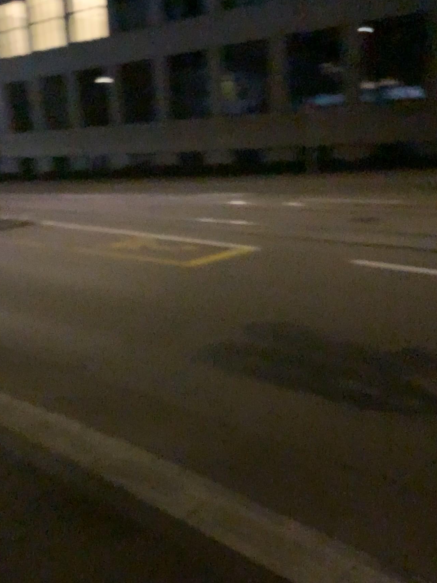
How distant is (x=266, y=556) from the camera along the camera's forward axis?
2.16m

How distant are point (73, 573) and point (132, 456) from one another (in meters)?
0.87

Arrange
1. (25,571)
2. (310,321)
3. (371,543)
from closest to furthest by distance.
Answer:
(25,571) < (371,543) < (310,321)

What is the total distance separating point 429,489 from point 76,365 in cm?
281

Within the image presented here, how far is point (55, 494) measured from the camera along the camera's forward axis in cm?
258

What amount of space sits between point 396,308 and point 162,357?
208 centimetres

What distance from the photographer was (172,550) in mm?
2221

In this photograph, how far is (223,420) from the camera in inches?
135

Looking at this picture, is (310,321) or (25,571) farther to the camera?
(310,321)

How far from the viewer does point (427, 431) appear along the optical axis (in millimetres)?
3201

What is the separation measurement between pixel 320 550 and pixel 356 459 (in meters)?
0.79

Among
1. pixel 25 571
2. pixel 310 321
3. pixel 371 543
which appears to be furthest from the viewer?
pixel 310 321

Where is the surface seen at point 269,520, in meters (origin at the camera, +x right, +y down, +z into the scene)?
(0.22, 1.00, 2.39)

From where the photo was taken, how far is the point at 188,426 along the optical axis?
3405mm

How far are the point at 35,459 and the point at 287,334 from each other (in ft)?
7.65

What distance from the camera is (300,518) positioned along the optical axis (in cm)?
252

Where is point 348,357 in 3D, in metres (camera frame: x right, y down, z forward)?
(0.97, 0.49, 4.08)

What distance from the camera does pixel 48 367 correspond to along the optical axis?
434 centimetres

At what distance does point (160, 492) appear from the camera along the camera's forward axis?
2.58 m

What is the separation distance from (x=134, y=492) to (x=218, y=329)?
2334 mm

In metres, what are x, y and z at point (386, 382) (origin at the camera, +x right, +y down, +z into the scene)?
(1.12, 0.61, 3.65)
